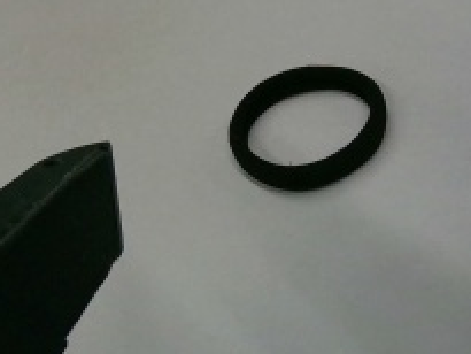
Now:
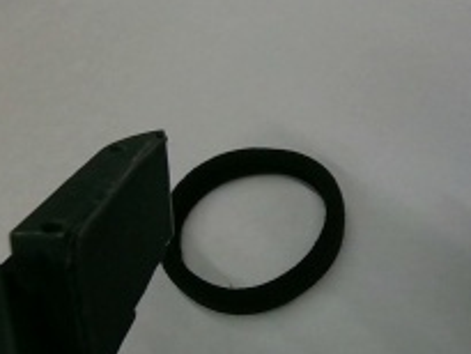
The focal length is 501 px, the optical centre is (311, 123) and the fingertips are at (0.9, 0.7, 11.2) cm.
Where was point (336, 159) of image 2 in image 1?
[380, 77]
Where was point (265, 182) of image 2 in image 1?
[319, 96]
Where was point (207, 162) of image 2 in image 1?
[272, 78]
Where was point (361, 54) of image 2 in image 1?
[404, 1]
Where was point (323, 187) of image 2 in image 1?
[368, 96]
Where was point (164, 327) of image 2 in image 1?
[231, 204]
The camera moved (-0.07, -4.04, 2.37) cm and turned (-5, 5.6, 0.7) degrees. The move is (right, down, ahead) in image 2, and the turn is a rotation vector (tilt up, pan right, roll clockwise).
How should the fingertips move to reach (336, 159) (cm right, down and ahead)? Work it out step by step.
Match in image 1: (380, 77)
Lens distortion: small
Corrected for the turn = (380, 77) rotated by (5, -5.6, -0.7) degrees = (330, 32)
Shift in y = 32 − 159 = -127 px
Pixels from centre = 32 − 123 = -91 px
Depth = (focal length × move down − pixels from centre × move ahead) / shift = (501 × (-4.04) − (-91) × 2.37) / (-127) = (-2024.04 − (-215.67)) / (-127) = -1808.37 / (-127) = 14.2 cm
Right of the camera = (x − centre x) × depth / focal length = (336 − 311) × 14.2 / 501 = 0.7 cm
Down from the camera = (y − centre y) × depth / focal length = (159 − 123) × 14.2 / 501 = 1.0 cm
Offset = (right, down, depth) − fingertips = (0.7, 1.0, 14.2) − (0.9, 0.7, 11.2) = (-0.2, 0.3, 3.0) cm
Between the fingers? no
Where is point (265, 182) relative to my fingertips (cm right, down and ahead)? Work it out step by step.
Match in image 1: (319, 96)
Lens distortion: small
Corrected for the turn = (319, 96) rotated by (5, -5.6, -0.7) degrees = (269, 52)
Shift in y = 52 − 182 = -130 px
Pixels from centre = 52 − 123 = -71 px
Depth = (focal length × move down − pixels from centre × move ahead) / shift = (501 × (-4.04) − (-71) × 2.37) / (-130) = (-2024.04 − (-168.27)) / (-130) = -1855.77 / (-130) = 14.3 cm
Right of the camera = (x − centre x) × depth / focal length = (265 − 311) × 14.3 / 501 = -1.3 cm
Down from the camera = (y − centre y) × depth / focal length = (182 − 123) × 14.3 / 501 = 1.7 cm
Offset = (right, down, depth) − fingertips = (-1.3, 1.7, 14.3) − (0.9, 0.7, 11.2) = (-2.2, 1.0, 3.1) cm
Between the fingers? no
